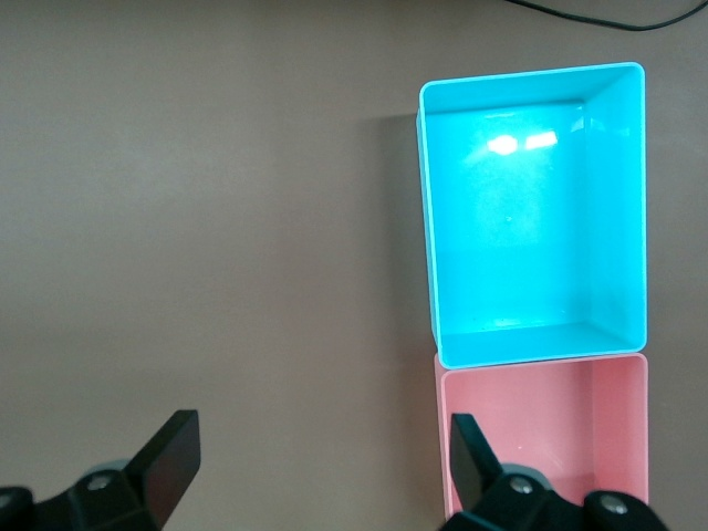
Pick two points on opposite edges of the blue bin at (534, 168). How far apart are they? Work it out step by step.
Real size ≈ 32.2 cm
Edges: (528, 73), (549, 358)
Size in pixels = √((549 − 528)² + (358 − 73)²) = 286 px
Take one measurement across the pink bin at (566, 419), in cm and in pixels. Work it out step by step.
Real size ≈ 24.6 cm
Edges: (440, 436), (647, 433)
Size in pixels = √((647 − 440)² + (436 − 433)²) = 207 px
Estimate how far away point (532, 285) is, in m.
0.584
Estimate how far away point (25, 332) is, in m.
0.591
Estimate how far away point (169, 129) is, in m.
0.556
